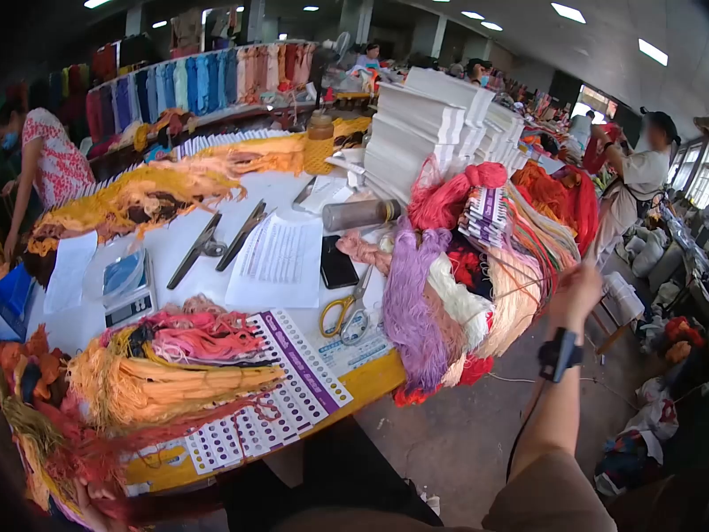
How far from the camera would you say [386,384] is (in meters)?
0.465

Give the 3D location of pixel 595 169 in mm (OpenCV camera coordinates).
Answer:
(1541, -639, 1160)

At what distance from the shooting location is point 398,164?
718 mm

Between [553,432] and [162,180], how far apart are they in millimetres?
1097

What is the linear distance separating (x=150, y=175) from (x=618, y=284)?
2.616 metres

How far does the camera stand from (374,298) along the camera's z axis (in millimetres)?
593

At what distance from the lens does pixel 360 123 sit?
1118 mm

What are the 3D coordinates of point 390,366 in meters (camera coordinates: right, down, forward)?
(0.066, 0.190, 0.492)

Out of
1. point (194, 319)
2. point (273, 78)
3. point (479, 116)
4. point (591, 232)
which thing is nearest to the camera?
point (194, 319)

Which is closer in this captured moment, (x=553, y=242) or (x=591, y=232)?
(x=553, y=242)

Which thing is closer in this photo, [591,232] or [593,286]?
[593,286]

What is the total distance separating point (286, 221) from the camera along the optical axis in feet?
2.416

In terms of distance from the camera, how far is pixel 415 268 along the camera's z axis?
23.31 inches

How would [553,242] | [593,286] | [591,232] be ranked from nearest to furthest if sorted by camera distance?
1. [593,286]
2. [553,242]
3. [591,232]

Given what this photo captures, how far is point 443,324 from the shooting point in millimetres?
527

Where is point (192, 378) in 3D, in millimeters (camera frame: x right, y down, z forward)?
(-280, 189, 377)

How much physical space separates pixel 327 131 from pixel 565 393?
95.4 centimetres

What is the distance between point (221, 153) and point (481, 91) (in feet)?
2.796

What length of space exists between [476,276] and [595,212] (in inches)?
47.13

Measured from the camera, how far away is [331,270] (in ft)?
2.060

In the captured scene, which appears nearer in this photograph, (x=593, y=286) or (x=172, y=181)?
(x=593, y=286)

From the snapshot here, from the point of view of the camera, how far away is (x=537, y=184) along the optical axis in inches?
40.37

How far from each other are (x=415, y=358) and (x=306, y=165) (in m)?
0.758
